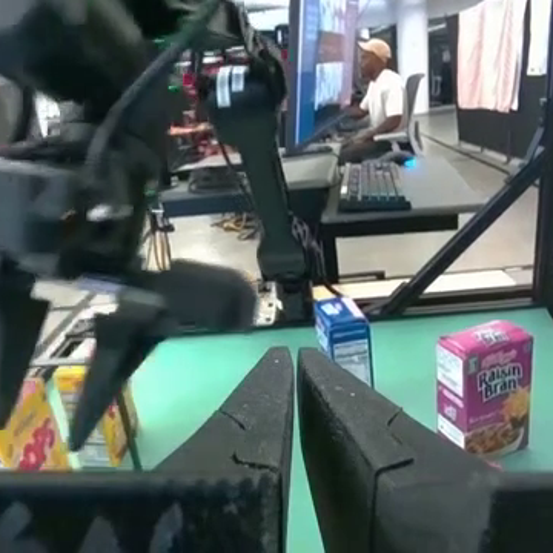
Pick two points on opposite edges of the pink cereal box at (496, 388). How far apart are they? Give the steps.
Physical size ≈ 8.3 cm
Edge pixels: (437, 388), (530, 388)
Apparent size = 530 - 437 = 93 px
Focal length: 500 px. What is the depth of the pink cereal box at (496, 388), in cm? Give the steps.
Depth = focal length × physical size / apparent size = 500 × 8.3 / 93 = 44.6 cm
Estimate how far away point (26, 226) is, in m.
0.198
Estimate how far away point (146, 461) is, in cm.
53.4
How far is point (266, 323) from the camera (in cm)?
76.9
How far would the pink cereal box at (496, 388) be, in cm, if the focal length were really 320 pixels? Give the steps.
Depth = focal length × physical size / apparent size = 320 × 8.3 / 93 = 28.6 cm
